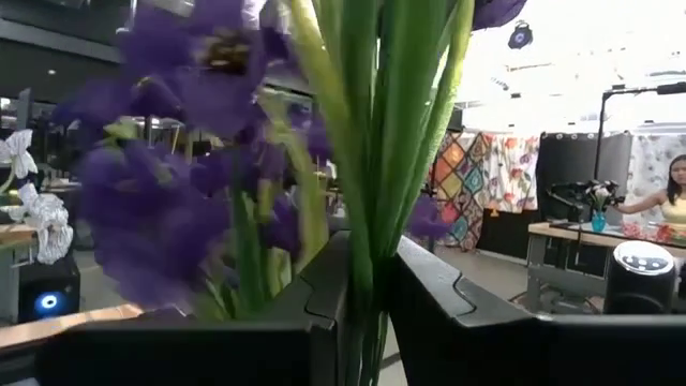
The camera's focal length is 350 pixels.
Input: How far off is the spot at (521, 251) from whoever took this picture? I need it in centimetres. Just the number.
Output: 427.3
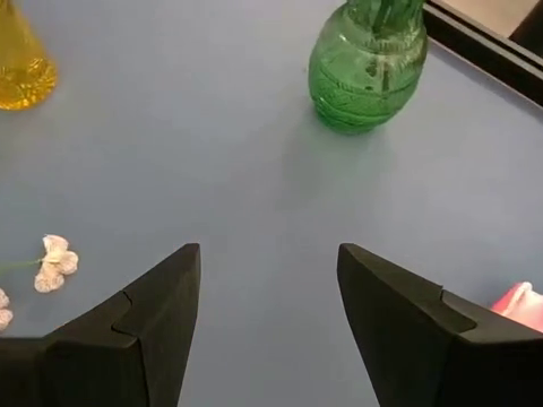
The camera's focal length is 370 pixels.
Input: How far off is the spot at (378, 282) from whoever took this picture? I need it in centimetres. Just the number.
Output: 8.3
